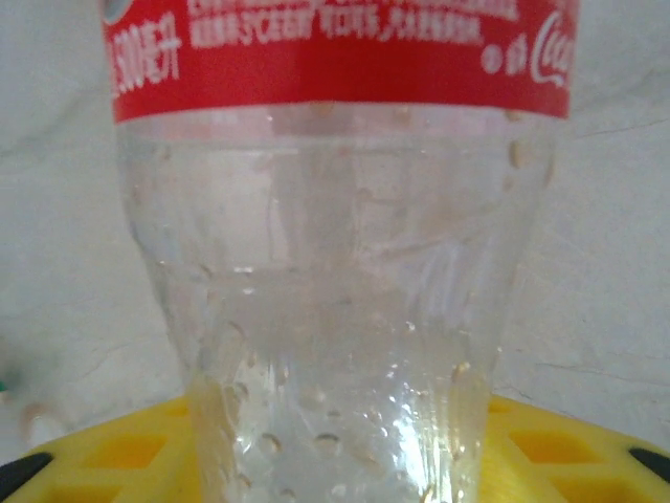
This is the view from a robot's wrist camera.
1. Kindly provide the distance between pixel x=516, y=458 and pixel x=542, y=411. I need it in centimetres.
1.8 centimetres.
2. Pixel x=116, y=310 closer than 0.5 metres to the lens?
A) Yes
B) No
A
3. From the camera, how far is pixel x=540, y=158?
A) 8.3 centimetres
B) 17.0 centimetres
B
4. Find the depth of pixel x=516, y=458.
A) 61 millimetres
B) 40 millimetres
A
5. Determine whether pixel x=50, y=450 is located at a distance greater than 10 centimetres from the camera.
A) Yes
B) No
B
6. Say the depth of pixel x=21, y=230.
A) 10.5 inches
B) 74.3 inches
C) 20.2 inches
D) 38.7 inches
A
